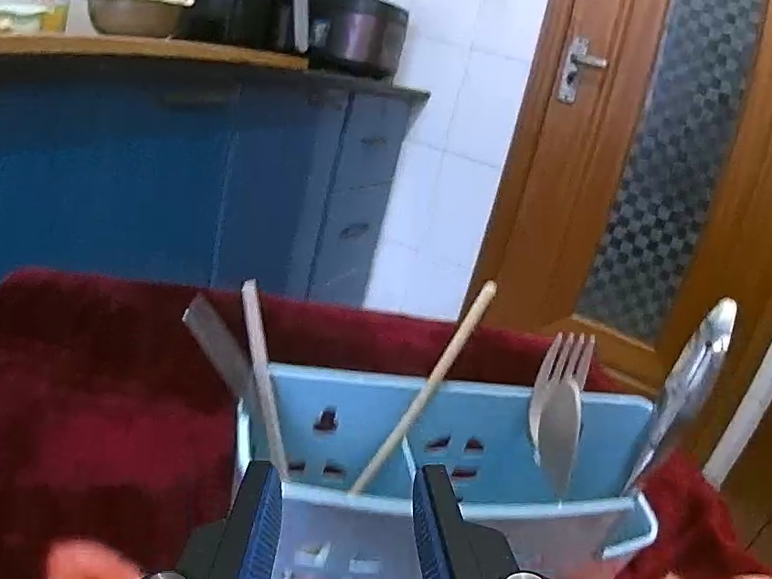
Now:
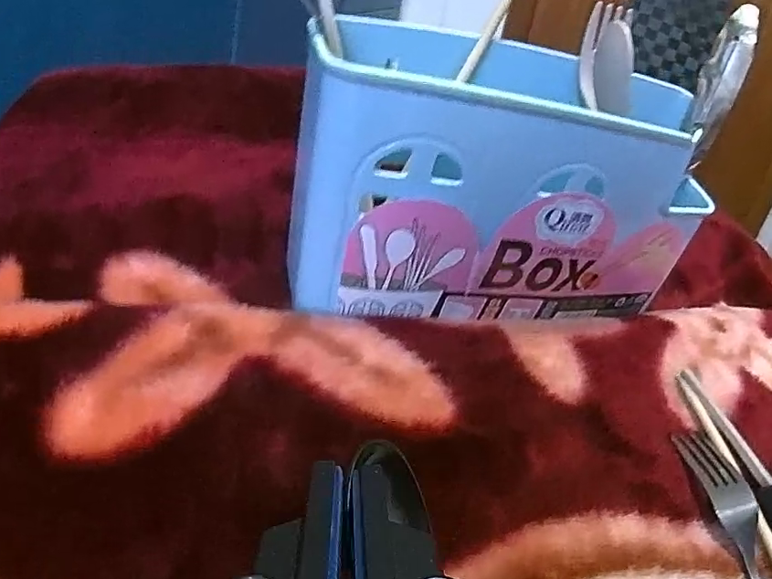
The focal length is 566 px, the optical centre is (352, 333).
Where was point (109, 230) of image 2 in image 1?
[56, 513]
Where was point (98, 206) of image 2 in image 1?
[47, 482]
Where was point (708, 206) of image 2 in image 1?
[652, 526]
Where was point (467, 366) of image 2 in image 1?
out of view
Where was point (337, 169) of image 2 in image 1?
hidden
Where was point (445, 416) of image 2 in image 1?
out of view
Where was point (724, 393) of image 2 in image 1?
out of view
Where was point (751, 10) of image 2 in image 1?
[728, 310]
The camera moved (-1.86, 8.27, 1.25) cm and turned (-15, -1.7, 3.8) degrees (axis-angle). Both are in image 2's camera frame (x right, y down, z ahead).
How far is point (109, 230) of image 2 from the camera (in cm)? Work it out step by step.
Match in image 1: (56, 513)
Lens distortion: too large to triangulate
Depth: about 25.6 cm
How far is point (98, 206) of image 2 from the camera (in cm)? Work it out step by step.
Match in image 1: (47, 482)
Lens distortion: too large to triangulate
Depth: about 26.2 cm
